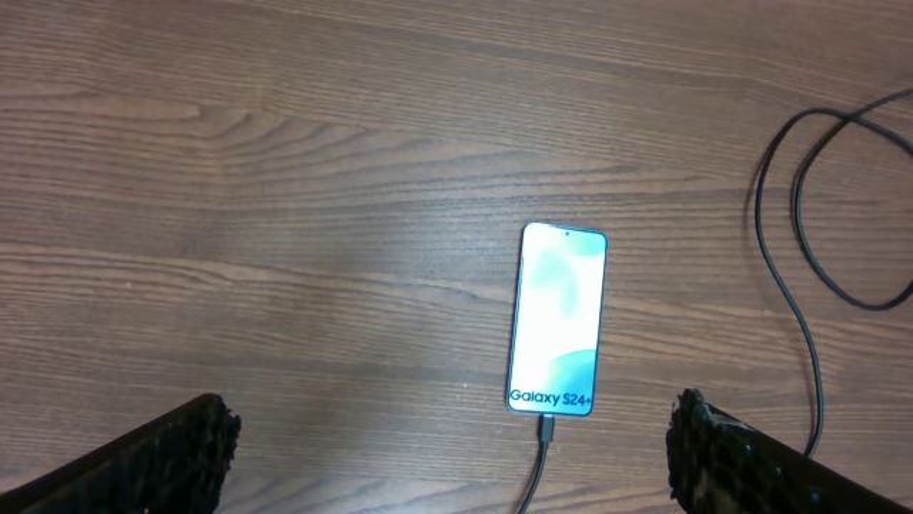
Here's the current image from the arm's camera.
- Depth reading at the phone @ column 562, row 250?
- 40.0 cm
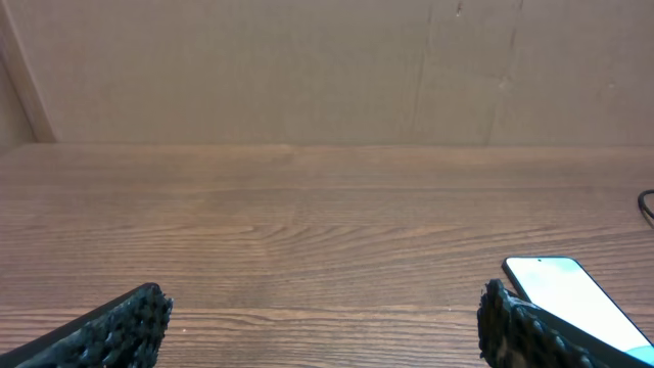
- Depth reading at the phone @ column 553, row 281?
- 32.1 cm
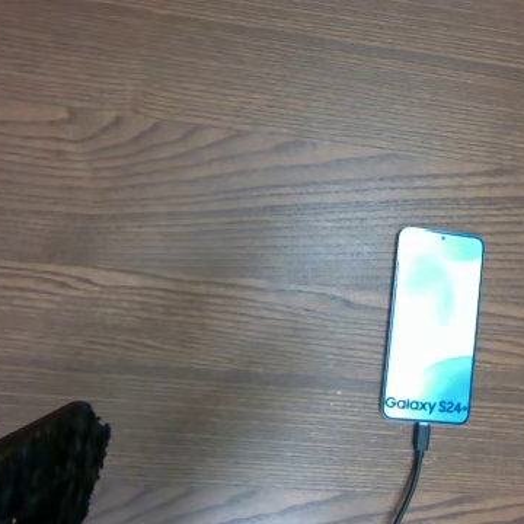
- Depth reading at the phone @ column 438, row 255?
- 40.0 cm
